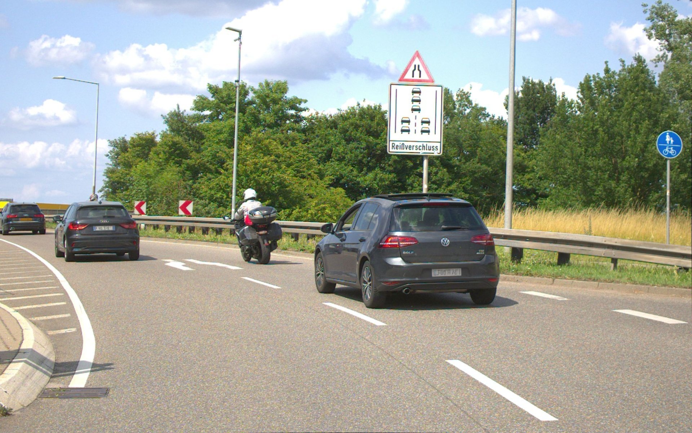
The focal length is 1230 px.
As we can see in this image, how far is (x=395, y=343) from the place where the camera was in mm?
12670

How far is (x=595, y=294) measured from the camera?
1797cm

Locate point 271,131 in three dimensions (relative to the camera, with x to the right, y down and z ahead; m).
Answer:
(-3.57, -3.95, 61.23)

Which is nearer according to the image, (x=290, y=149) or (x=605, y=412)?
(x=605, y=412)

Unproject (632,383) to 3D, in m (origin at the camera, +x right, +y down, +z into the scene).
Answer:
(2.34, 1.38, 10.03)

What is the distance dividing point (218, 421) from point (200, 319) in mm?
6715

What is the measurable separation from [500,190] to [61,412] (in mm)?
72404

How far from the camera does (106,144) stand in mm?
72748

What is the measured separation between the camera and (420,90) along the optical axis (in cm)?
2816

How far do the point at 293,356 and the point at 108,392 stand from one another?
243 cm

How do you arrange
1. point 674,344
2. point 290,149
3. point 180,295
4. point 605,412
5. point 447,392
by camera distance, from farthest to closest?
point 290,149
point 180,295
point 674,344
point 447,392
point 605,412

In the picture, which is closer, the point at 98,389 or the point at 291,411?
the point at 291,411

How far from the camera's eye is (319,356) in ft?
38.2

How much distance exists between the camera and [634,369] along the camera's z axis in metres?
10.7

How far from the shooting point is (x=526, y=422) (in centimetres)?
843

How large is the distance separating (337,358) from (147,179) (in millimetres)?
49662

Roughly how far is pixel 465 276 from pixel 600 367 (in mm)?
4322

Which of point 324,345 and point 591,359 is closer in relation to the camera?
point 591,359

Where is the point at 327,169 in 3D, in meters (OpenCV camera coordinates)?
(-0.90, -2.33, 68.58)

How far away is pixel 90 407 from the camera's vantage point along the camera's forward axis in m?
8.89

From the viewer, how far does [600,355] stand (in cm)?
1160

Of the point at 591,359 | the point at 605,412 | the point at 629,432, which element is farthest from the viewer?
the point at 591,359

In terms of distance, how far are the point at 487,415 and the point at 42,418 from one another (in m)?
3.05
